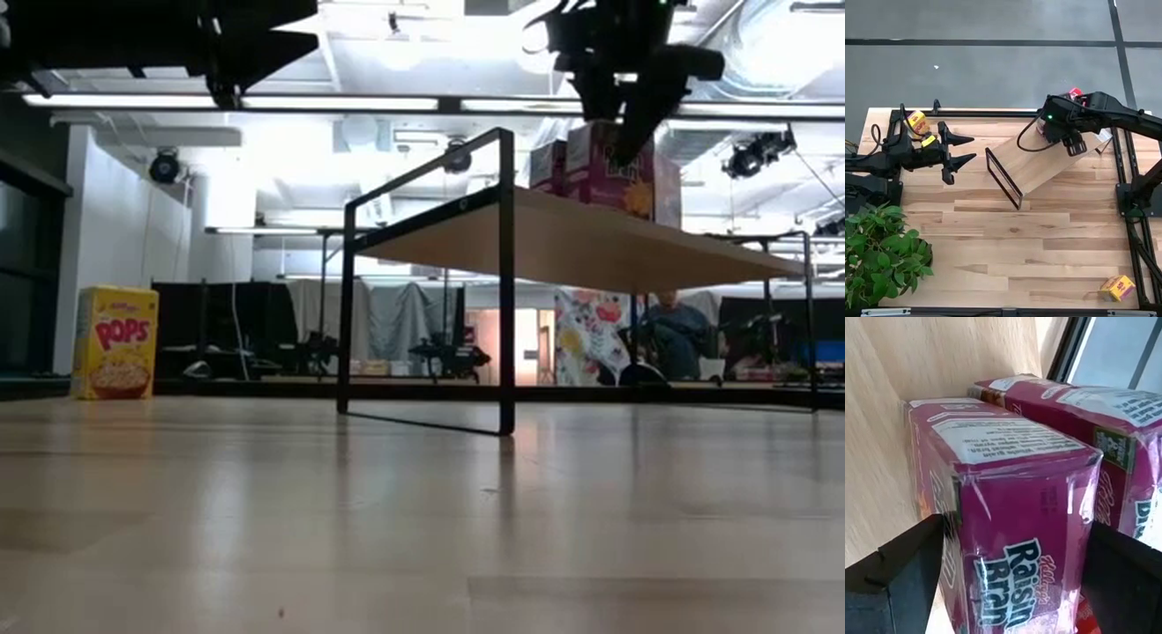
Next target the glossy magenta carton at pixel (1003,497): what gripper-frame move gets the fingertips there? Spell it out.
Left: one centimetre, up: two centimetres, back: three centimetres
